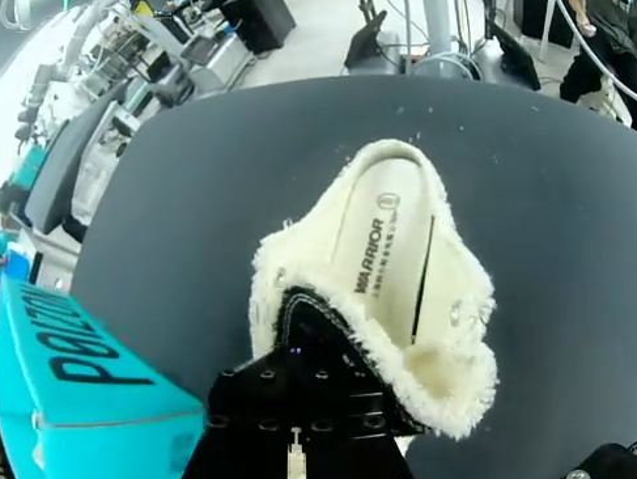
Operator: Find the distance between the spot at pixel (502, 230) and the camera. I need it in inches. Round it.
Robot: It's about 7 in away.
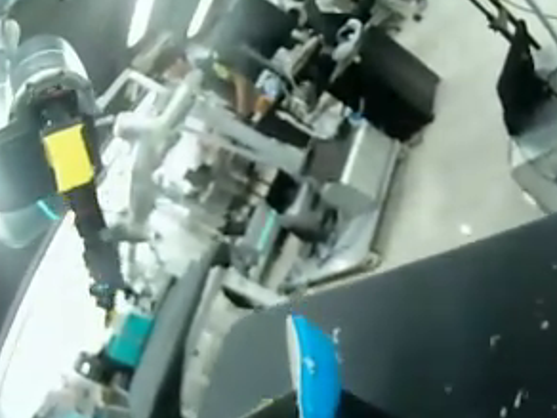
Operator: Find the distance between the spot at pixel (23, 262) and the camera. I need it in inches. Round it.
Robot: It's about 181 in away.
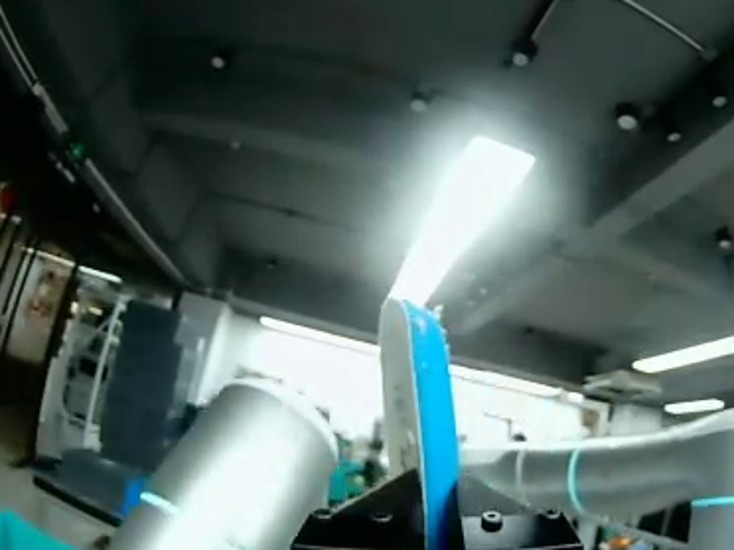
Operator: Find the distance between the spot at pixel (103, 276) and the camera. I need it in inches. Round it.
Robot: It's about 162 in away.
